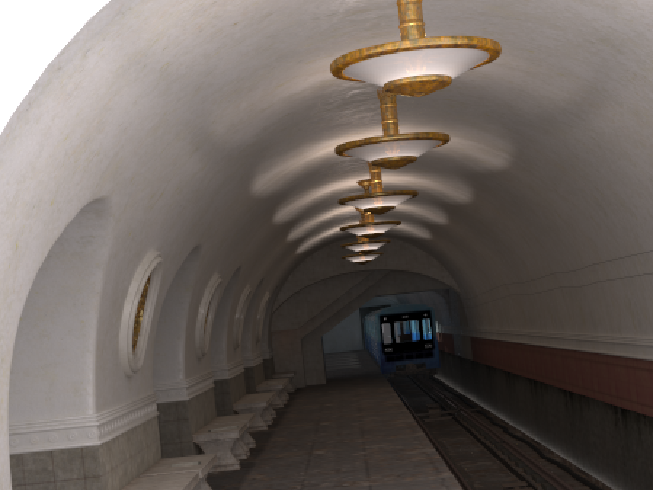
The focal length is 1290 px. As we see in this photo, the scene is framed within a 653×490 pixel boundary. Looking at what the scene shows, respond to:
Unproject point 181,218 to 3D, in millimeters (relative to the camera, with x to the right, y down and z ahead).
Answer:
(-1456, -258, 12994)

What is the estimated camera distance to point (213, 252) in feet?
55.3

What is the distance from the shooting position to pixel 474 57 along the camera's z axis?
7.45 metres

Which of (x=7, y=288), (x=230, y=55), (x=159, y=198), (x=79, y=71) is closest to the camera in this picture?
(x=79, y=71)

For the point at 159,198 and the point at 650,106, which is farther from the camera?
the point at 159,198

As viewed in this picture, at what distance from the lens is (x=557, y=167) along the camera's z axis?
14541mm

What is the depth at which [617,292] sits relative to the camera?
15792mm

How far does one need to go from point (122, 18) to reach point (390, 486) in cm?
777

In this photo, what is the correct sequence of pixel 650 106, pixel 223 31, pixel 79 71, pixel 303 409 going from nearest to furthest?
pixel 79 71, pixel 223 31, pixel 650 106, pixel 303 409

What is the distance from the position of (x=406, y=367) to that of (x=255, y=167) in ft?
107

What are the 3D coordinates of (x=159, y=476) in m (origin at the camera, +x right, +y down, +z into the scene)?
(-1.58, 2.19, 12.14)

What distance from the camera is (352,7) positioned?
365 inches

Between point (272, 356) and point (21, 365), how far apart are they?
2578cm

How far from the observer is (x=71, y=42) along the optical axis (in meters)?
6.51

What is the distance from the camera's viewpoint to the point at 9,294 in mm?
7758

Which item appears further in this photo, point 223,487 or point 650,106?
point 223,487

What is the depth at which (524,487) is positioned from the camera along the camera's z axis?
1828cm

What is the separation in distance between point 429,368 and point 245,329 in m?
18.9

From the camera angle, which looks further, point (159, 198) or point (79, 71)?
point (159, 198)

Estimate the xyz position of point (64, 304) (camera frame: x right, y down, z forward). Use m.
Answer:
(-2.14, 0.49, 10.58)

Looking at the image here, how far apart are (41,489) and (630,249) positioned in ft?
23.2

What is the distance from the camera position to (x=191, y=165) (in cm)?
1152

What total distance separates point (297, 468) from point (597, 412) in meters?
5.15
